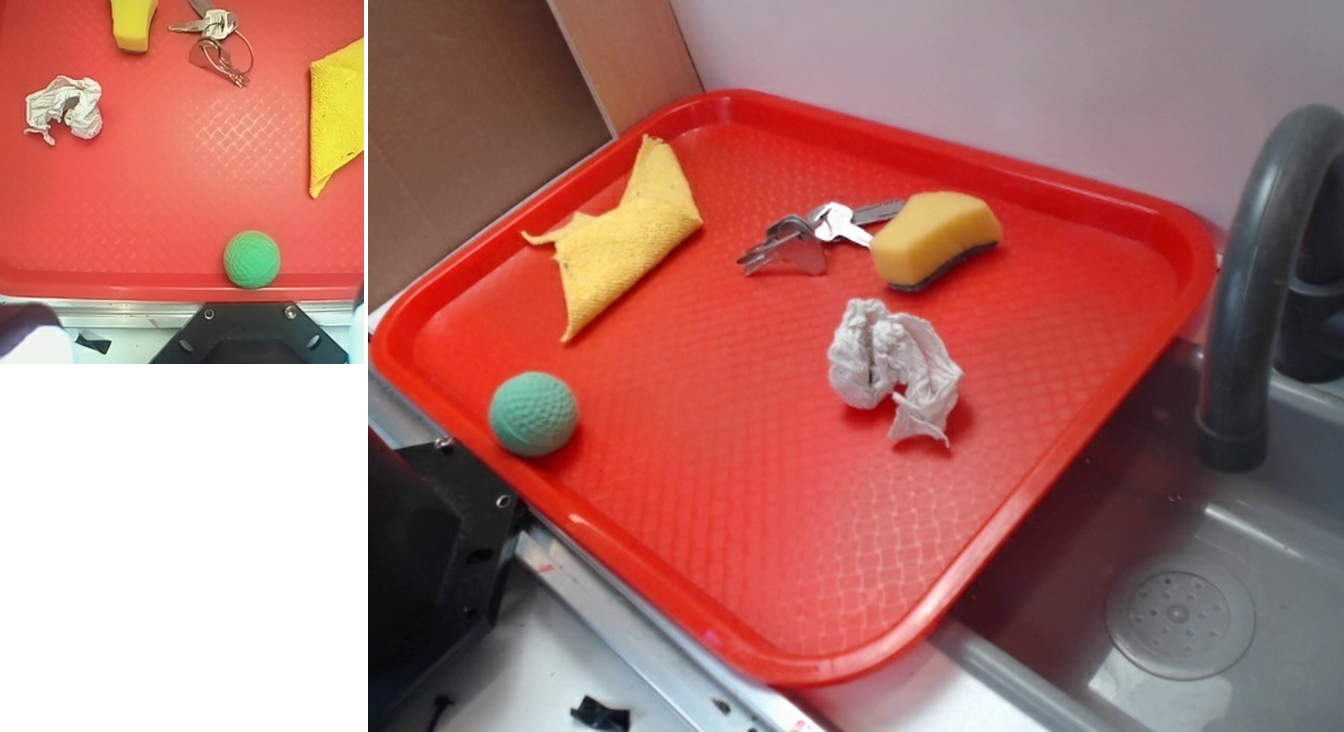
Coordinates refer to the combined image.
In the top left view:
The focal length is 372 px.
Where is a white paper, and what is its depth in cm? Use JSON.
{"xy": [64, 109], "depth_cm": 28.8}
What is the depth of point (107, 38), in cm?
30.8
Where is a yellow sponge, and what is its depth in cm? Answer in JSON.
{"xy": [132, 14], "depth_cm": 28.2}
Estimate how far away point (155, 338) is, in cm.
28.3
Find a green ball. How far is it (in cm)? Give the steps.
Pixel: (253, 259)
Edges: (252, 231), (252, 288)
Size in pixels = 288 - 231 = 57 px
Actual size ≈ 4.0 cm
Distance = focal length · actual size / size in pixels = 372 · 4.0 / 57 = 26.1 cm
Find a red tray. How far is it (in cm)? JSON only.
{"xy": [214, 229], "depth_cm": 29.1}
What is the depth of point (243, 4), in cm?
31.2
